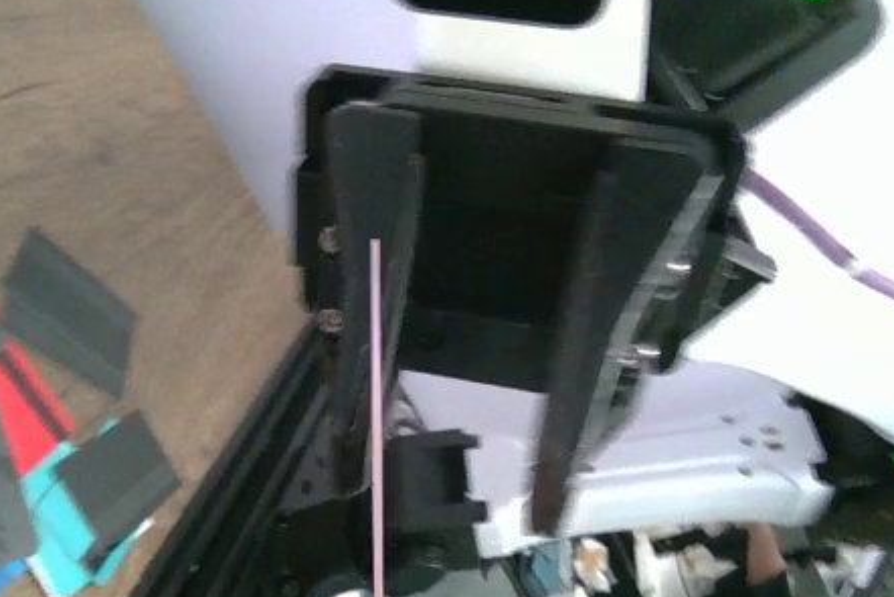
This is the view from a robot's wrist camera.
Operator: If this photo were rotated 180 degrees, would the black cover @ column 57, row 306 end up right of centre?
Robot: yes
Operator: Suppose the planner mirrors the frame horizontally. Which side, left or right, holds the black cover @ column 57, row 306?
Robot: right
